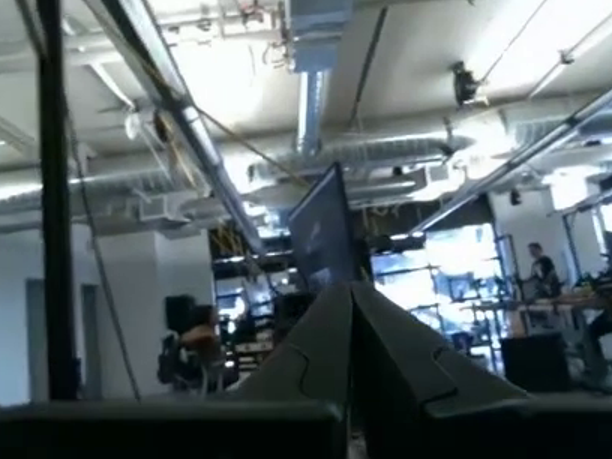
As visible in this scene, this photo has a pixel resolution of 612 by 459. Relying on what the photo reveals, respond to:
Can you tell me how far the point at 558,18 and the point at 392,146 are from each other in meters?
1.654

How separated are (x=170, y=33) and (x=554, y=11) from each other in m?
2.479

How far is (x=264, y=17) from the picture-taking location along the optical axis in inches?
107.86

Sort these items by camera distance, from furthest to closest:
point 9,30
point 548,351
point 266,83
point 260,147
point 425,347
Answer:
point 548,351, point 260,147, point 266,83, point 9,30, point 425,347

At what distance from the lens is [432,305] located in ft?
16.161

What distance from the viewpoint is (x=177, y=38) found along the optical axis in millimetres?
2771

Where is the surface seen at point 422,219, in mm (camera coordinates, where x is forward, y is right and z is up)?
(5120, 1226, 105)

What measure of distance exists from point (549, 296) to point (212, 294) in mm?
3405

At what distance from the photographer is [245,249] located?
5047mm

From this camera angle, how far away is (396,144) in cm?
440.0

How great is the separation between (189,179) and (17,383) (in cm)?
243.9

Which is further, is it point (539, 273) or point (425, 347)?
point (539, 273)

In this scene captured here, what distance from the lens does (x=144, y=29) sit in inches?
83.70

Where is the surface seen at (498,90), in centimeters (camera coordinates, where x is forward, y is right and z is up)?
(404.0, 162.5, 117.0)

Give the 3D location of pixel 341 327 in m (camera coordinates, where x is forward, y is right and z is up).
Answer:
(0.080, 0.006, -0.016)

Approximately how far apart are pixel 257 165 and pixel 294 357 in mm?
4533

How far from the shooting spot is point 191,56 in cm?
306.9

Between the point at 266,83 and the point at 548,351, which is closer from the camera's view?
the point at 266,83

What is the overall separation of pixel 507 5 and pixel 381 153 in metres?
1.738

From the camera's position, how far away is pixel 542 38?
3416mm

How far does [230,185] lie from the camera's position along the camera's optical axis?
4.226m

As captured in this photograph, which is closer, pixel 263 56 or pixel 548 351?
pixel 263 56

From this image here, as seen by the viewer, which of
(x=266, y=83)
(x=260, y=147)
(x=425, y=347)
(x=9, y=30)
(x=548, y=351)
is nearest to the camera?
(x=425, y=347)
